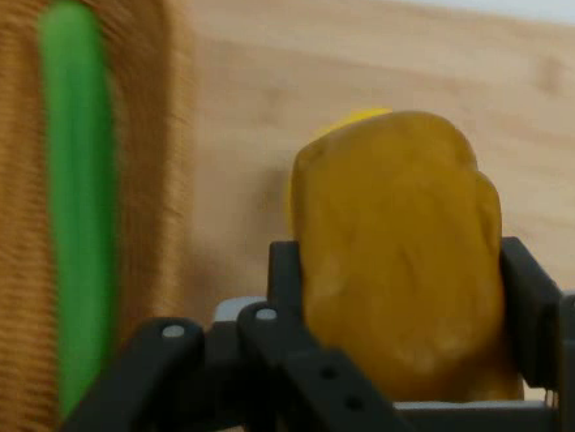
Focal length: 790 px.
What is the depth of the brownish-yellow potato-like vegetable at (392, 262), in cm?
17.0
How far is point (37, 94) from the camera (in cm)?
43.2
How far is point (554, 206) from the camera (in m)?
0.395
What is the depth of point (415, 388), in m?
0.154
